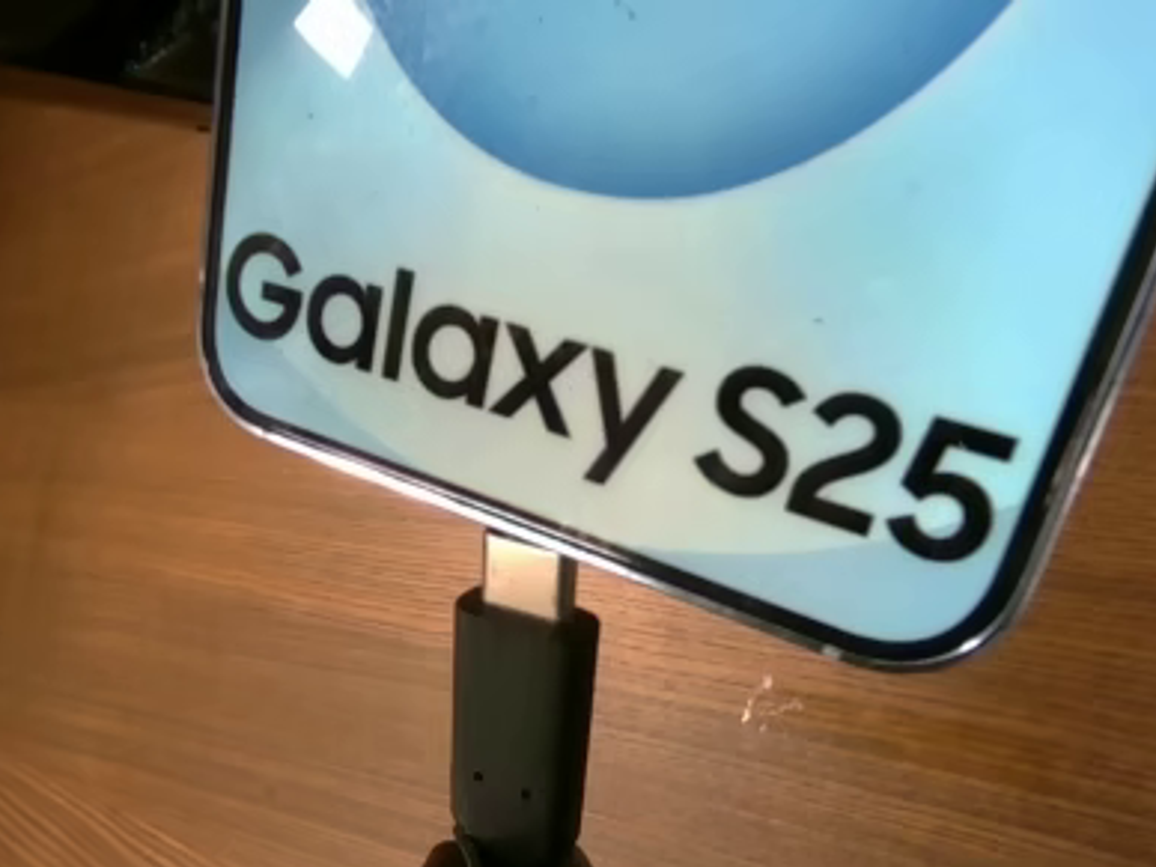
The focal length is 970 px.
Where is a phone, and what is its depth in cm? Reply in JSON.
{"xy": [683, 269], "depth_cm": 6.5}
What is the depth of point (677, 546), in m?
0.068
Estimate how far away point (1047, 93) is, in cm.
5.5
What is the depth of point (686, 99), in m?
0.064
